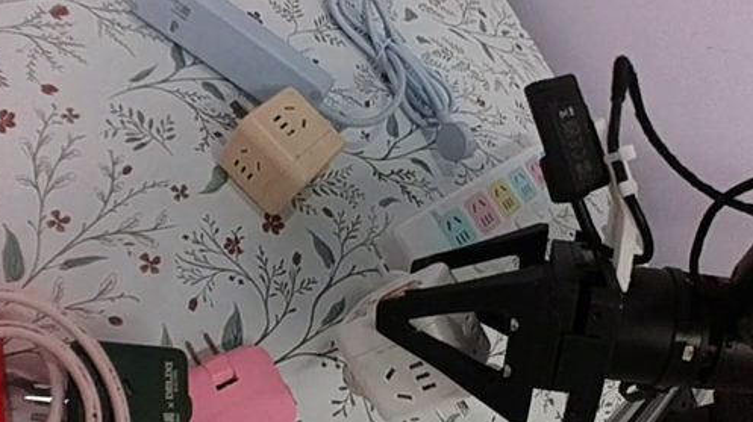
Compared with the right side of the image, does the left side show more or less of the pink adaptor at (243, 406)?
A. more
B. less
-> A.
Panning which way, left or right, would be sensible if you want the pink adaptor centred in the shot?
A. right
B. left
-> B.
